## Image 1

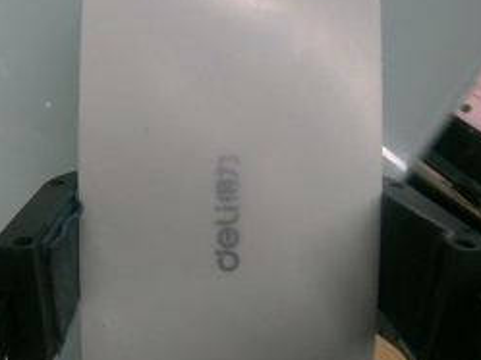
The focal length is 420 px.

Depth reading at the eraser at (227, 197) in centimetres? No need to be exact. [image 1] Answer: 9 cm
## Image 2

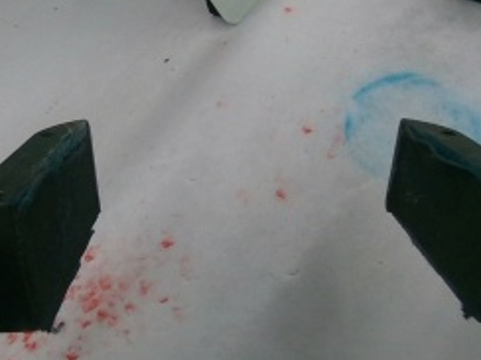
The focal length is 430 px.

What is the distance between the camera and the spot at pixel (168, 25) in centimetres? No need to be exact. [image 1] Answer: 9 cm
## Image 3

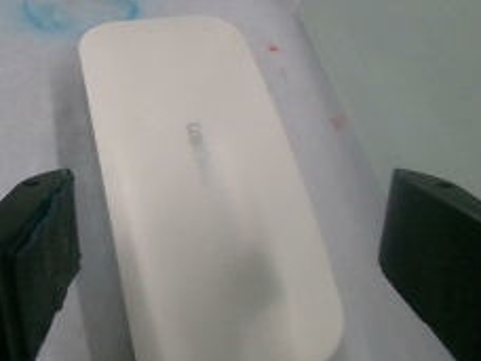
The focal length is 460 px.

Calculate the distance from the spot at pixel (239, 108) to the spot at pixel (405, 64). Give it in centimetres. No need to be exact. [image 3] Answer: 7 cm
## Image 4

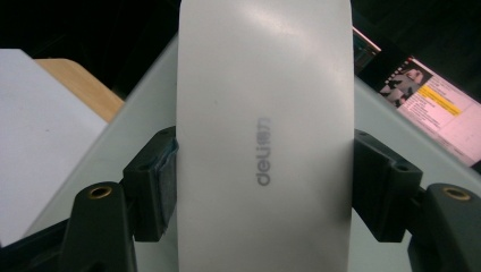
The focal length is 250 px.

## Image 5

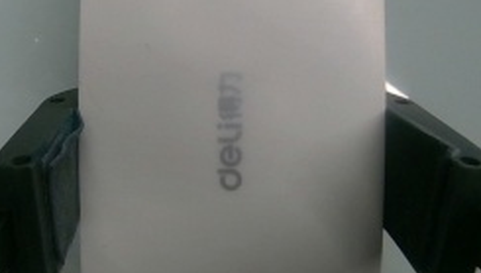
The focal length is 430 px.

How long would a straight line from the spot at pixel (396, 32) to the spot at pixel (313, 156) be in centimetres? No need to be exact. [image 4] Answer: 188 cm
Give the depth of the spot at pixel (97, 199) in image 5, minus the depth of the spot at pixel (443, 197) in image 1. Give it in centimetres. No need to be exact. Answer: -112 cm
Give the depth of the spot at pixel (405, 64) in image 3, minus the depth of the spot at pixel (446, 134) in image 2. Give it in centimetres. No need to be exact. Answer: 7 cm
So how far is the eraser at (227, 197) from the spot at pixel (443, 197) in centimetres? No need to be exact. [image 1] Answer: 125 cm
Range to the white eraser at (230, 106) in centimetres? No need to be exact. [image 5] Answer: 9 cm
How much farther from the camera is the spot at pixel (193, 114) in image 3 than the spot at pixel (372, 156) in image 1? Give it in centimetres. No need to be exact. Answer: 6 cm
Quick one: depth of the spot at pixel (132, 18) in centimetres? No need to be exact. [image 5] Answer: 8 cm
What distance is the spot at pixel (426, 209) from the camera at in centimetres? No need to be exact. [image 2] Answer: 10 cm
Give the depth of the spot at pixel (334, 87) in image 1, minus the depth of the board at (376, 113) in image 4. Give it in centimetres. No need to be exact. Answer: -3 cm
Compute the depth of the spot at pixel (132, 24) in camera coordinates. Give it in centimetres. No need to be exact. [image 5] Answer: 8 cm
